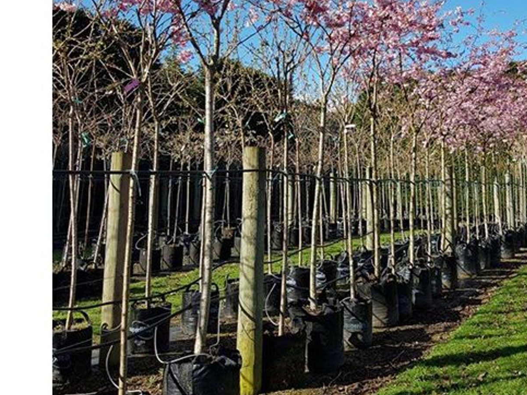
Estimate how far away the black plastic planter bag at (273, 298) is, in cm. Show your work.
Opposite edges: (272, 273), (272, 318)
Real span: about 34.8 cm
Apparent span = 318 - 273 = 45 px
Focal length: about 600 px
Depth = focal length * real span / apparent span = 600 * 34.8 / 45 = 464.0 cm
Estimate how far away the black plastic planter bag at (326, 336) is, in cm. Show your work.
Opposite edges: (326, 304), (327, 374)
Real span: about 39.3 cm
Apparent span = sqrt((327 - 326)^2 + (374 - 304)^2) = 70 px
Depth = focal length * real span / apparent span = 600 * 39.3 / 70 = 336.9 cm
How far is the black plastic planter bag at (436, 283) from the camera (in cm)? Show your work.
Opposite edges: (435, 265), (437, 297)
Real span: about 31.6 cm
Apparent span = sqrt((437 - 435)^2 + (297 - 265)^2) = 32 px
Depth = focal length * real span / apparent span = 600 * 31.6 / 32 = 592.5 cm
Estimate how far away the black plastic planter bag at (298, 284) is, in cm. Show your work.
Opposite edges: (298, 265), (298, 301)
Real span: about 29.8 cm
Apparent span = 301 - 265 = 36 px
Depth = focal length * real span / apparent span = 600 * 29.8 / 36 = 496.7 cm
